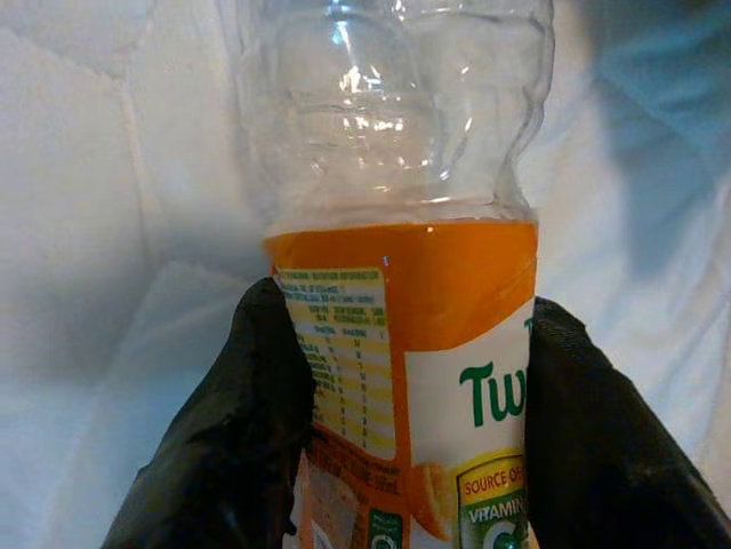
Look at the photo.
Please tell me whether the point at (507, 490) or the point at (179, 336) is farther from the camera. The point at (179, 336).
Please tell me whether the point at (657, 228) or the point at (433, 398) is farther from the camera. The point at (657, 228).
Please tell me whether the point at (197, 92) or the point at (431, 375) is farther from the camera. The point at (197, 92).
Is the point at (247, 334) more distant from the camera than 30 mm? Yes.
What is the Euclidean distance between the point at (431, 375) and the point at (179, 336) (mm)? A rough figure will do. 60 mm.
